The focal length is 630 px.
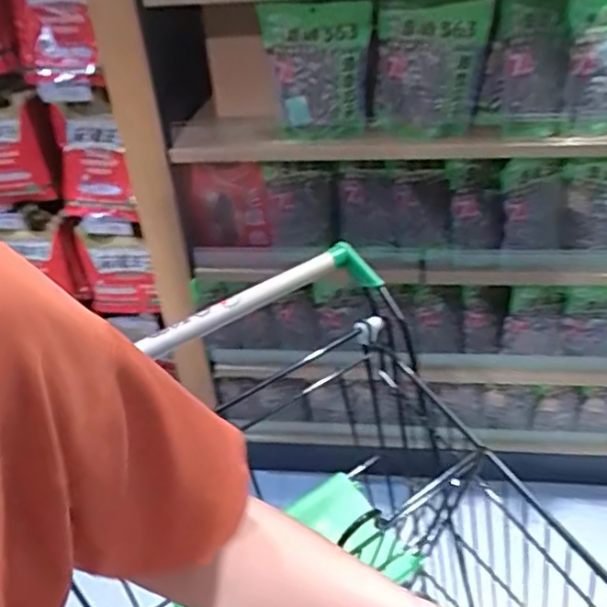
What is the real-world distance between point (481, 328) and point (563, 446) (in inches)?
16.15

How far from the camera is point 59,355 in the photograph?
22.3cm

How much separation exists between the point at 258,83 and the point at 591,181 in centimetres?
64.0

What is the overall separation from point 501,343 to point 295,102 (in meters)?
0.674

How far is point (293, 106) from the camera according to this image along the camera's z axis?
1.108m

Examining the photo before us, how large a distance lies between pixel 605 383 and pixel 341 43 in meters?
0.926

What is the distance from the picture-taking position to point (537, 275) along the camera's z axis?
48.54 inches

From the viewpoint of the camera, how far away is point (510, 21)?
4.085 feet

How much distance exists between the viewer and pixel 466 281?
4.131ft

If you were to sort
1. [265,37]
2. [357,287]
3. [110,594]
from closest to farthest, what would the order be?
[110,594] < [265,37] < [357,287]

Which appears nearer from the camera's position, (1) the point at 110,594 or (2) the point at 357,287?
(1) the point at 110,594

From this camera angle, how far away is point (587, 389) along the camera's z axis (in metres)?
1.407

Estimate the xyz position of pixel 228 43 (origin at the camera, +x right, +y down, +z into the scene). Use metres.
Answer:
(-0.136, -0.469, 1.125)

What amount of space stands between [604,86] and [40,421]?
1.151m

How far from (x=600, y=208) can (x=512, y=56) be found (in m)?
0.328

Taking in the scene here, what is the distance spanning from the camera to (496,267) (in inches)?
48.43

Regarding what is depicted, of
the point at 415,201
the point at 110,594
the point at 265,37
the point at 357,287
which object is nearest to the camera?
the point at 110,594

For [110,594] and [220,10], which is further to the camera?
[220,10]

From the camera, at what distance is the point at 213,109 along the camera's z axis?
1.232 m

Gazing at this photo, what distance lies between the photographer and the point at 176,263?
4.289 feet

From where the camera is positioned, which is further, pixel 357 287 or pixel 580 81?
pixel 357 287

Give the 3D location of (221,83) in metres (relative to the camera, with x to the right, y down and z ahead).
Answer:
(-0.155, -0.418, 1.184)

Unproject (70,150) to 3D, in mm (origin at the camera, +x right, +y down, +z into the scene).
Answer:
(-520, -342, 1394)
